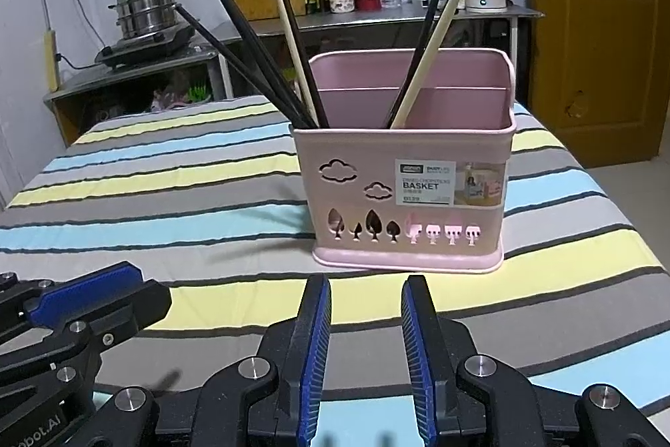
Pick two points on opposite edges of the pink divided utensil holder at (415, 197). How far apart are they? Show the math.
Actual size ~ 13.6 cm
Edges: (299, 160), (508, 160)
Apparent size = 508 - 299 = 209 px
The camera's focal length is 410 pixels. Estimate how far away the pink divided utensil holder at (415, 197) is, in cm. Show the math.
Depth = focal length * actual size / apparent size = 410 * 13.6 / 209 = 26.7 cm
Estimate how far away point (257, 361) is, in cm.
7.9
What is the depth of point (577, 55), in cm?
143.2
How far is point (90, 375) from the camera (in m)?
0.105
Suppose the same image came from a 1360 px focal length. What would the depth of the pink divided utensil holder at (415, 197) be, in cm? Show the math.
Depth = focal length * actual size / apparent size = 1360 * 13.6 / 209 = 88.5 cm
